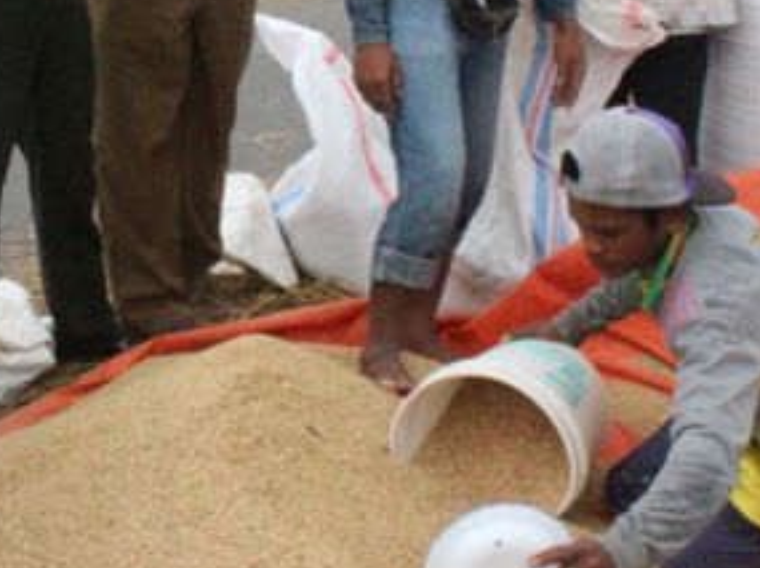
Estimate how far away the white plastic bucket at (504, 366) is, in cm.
259.2
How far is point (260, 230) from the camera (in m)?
3.836
